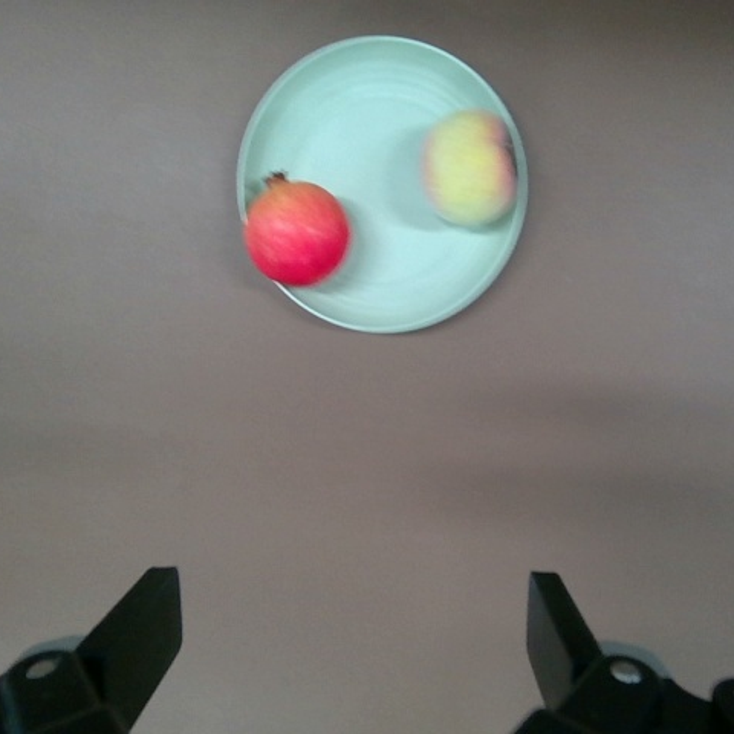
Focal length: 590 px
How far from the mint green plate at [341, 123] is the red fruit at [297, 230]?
118 millimeters
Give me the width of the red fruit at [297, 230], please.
75 millimeters
